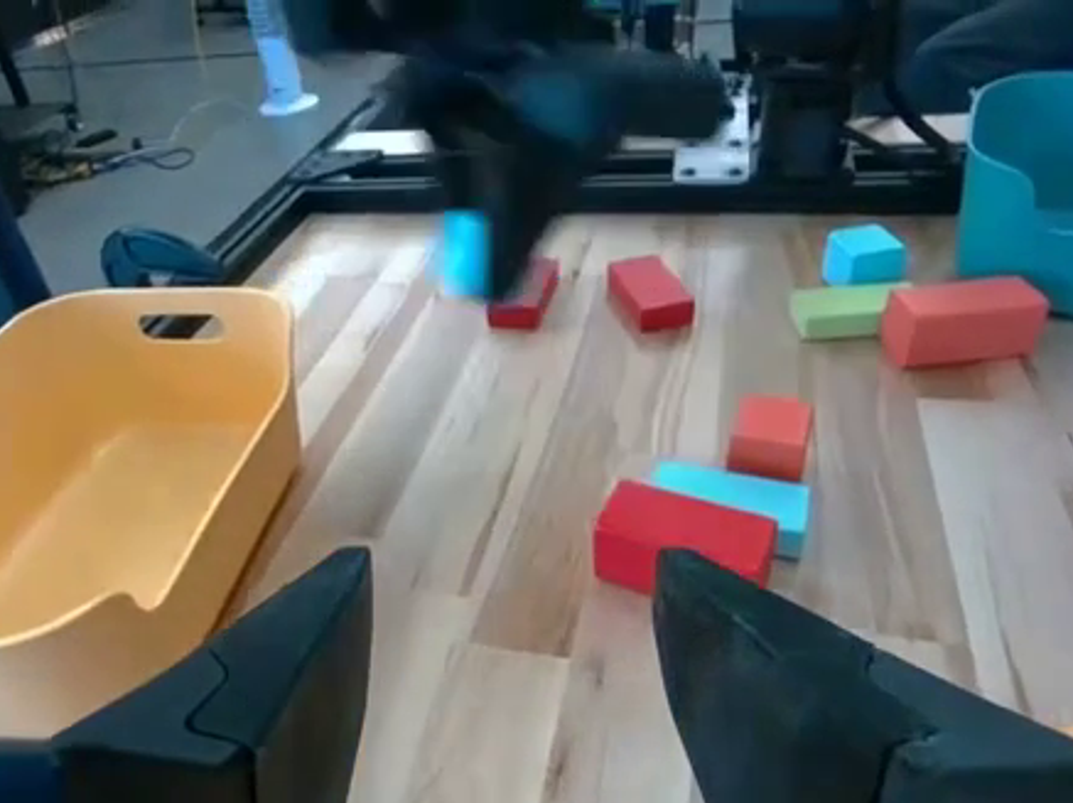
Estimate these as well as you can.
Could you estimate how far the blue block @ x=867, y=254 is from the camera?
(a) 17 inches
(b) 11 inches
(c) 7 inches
a
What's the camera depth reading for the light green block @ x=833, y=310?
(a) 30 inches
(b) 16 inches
b
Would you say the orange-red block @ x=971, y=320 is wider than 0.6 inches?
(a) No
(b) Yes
b
